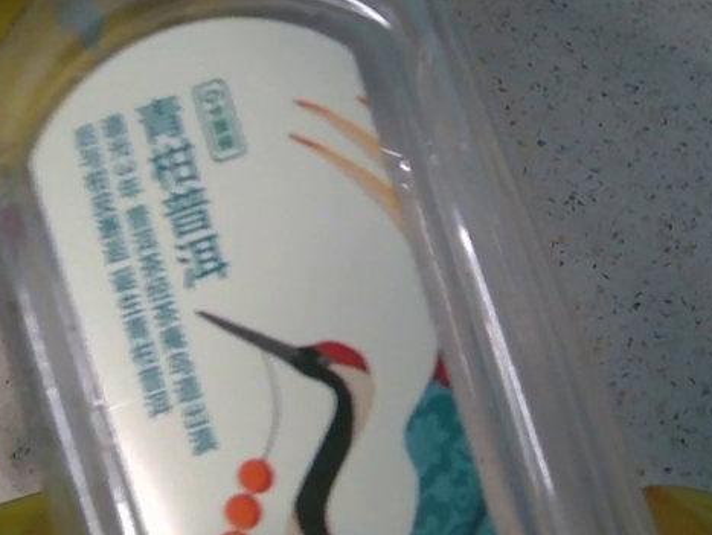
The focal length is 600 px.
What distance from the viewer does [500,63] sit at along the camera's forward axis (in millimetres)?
267

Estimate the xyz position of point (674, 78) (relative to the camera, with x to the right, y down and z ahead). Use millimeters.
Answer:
(130, -77, 246)

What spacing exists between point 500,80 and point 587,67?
3.6 cm

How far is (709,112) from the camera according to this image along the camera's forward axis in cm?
23.7

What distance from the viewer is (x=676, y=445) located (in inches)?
7.68

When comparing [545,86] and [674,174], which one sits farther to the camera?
[545,86]

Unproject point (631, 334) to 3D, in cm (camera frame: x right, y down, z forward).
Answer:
(9.9, 2.4, 21.2)

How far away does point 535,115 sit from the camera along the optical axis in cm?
25.4

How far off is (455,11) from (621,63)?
0.259 feet

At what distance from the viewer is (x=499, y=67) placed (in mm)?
266

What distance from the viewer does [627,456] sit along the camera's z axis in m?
0.195

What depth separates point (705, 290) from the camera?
0.212 m

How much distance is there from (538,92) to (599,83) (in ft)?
0.082

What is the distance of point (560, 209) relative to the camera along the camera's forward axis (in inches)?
9.27

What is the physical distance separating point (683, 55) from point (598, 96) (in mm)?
39

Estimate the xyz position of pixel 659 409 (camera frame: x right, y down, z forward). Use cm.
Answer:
(10.4, 4.9, 20.1)

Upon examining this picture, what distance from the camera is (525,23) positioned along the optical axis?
27.2cm

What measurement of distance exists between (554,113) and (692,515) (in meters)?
0.204

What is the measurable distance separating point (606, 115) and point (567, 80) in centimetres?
2.3
